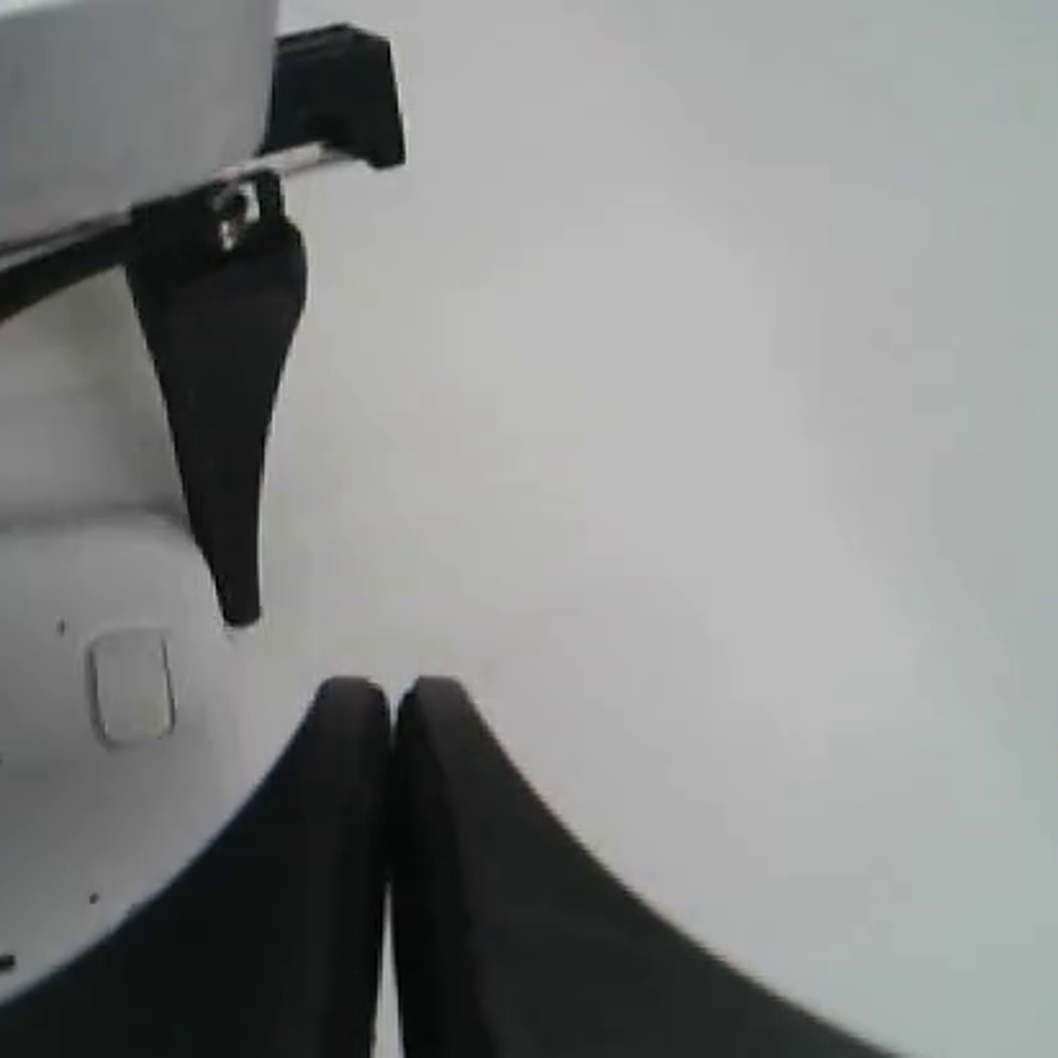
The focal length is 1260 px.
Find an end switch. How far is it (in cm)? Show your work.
Position in the image: (134, 684)
Edge pixels: (126, 630), (135, 743)
Apparent size = √((135 - 126)² + (743 - 630)²) = 113 px
Actual size ≈ 1.9 cm
Distance = focal length × actual size / apparent size = 1260 × 1.9 / 113 = 21.2 cm
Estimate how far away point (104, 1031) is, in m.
0.060
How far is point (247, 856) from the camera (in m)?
0.082
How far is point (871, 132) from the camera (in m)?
0.319
